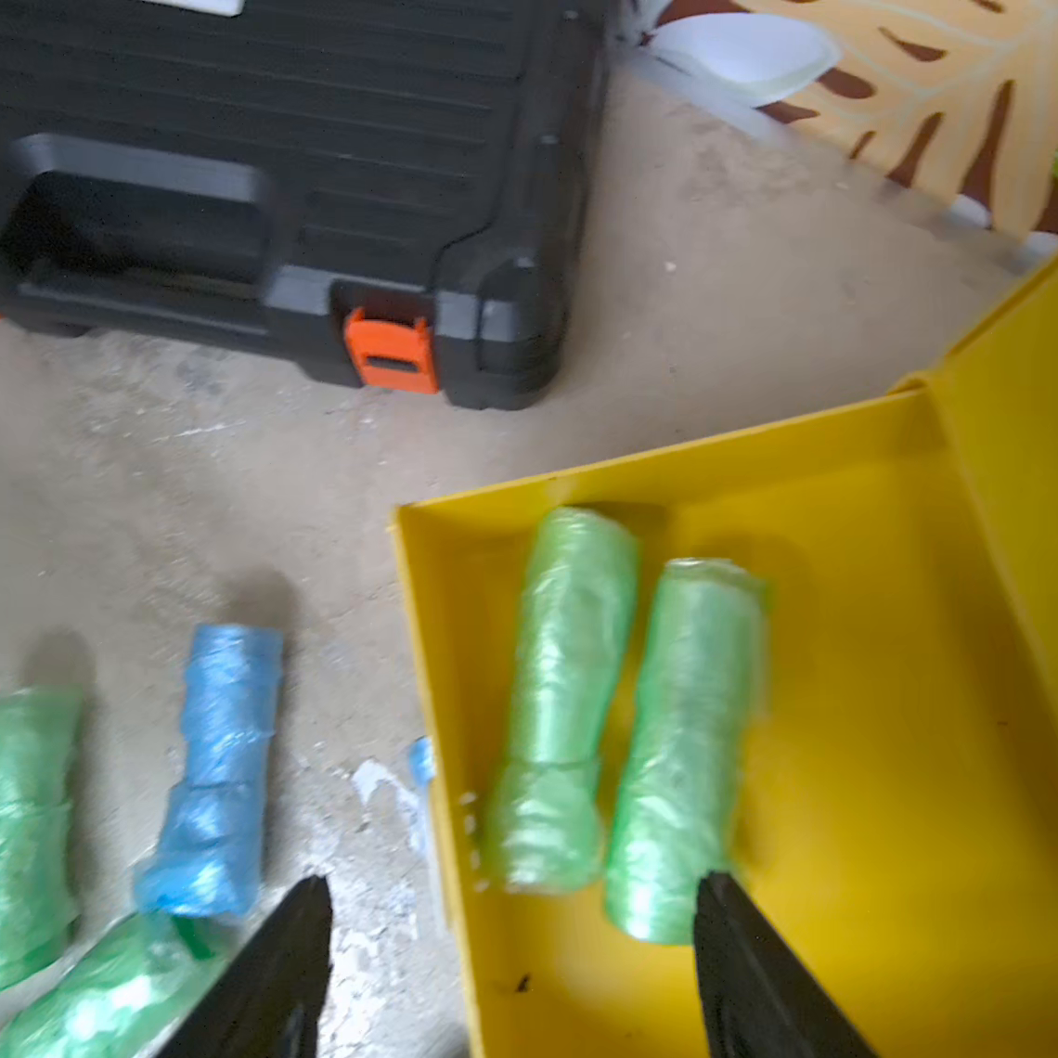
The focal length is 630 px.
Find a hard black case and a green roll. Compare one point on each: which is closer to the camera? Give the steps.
Hard black case: at (293, 172), depth: about 26.4 cm
Green roll: at (708, 616), depth: about 19.0 cm
Compare the depths: 19.0 < 26.4
Answer: green roll
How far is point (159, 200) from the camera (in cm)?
27.6
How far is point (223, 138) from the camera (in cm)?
26.8
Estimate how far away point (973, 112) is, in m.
0.331
